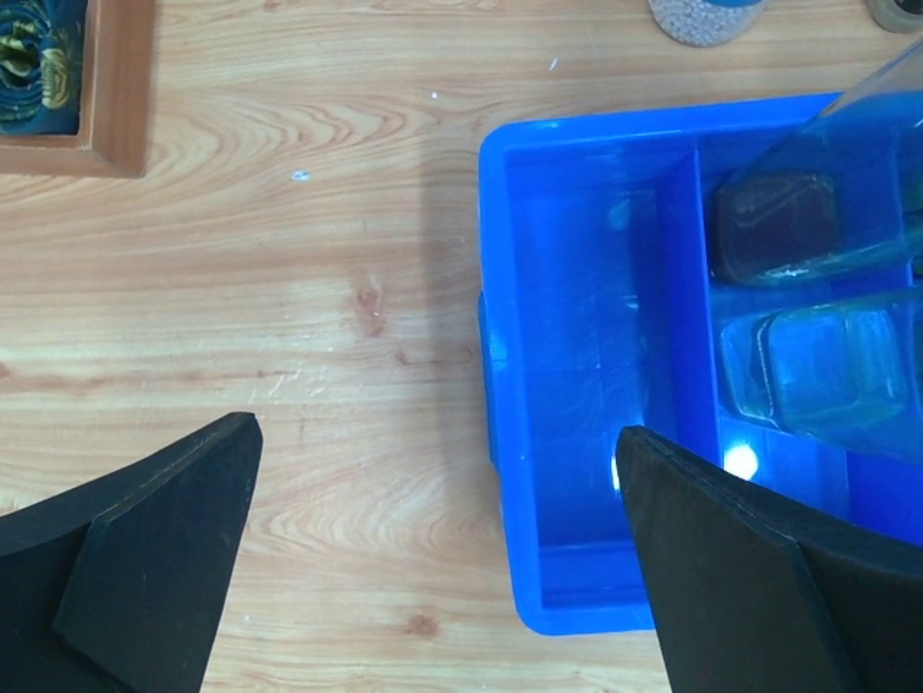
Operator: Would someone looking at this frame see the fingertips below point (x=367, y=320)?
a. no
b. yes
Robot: b
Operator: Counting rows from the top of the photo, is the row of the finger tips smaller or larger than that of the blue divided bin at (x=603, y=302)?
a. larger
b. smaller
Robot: a
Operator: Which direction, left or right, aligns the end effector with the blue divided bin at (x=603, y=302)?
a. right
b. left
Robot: a
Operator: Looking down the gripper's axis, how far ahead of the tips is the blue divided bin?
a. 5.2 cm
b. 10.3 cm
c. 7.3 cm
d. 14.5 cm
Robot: d
